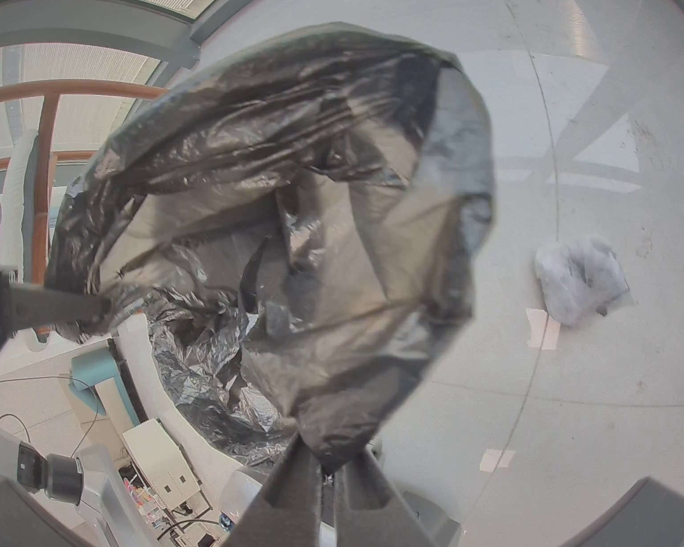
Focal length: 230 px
closer: point (127,336) or point (413,437): point (413,437)
point (413,437) distance from point (526,402) (cm): 20
3D dist point (127,336) to point (497,369) (cm): 223
depth at point (497,369) (cm): 27
camera-to-point (454,448) distance (cm): 31
nearest to cam (point (496,455)|point (202,465)): point (496,455)
point (526,402) z distance from camera (cm): 25
